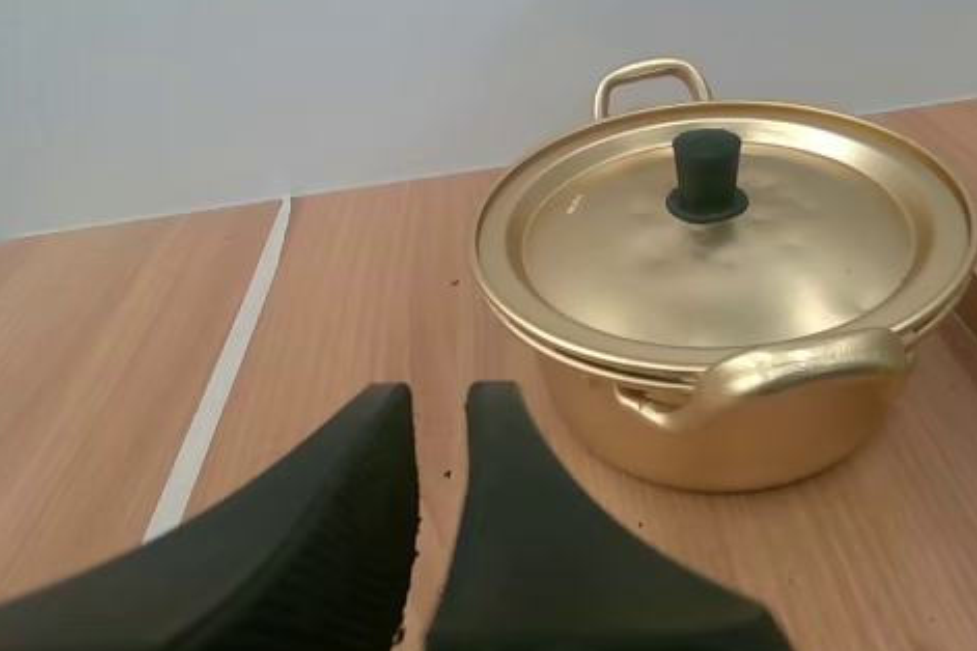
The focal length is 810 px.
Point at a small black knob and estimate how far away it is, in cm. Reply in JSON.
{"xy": [710, 195], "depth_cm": 27.2}
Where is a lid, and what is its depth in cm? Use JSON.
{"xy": [673, 237], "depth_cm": 27.0}
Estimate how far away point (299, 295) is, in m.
0.411
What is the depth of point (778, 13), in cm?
45.6
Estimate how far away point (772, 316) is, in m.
0.237
